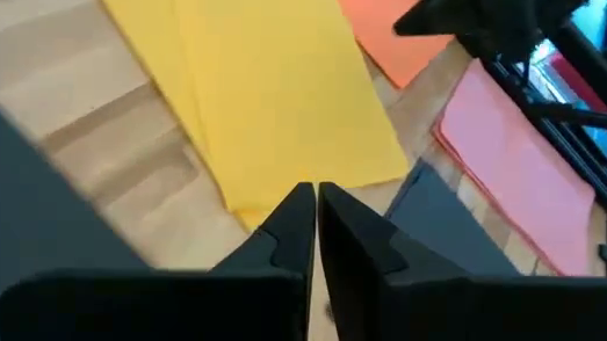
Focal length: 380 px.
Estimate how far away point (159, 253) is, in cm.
27.2
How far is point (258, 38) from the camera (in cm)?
41.6
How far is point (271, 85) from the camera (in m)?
0.397
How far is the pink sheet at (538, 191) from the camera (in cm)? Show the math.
Physical size ≈ 31.4 cm
Edge pixels: (453, 96), (589, 248)
Size in pixels = √((589 - 453)² + (248 - 96)²) = 204 px
Distance = focal length × physical size / size in pixels = 380 × 31.4 / 204 = 58.5 cm
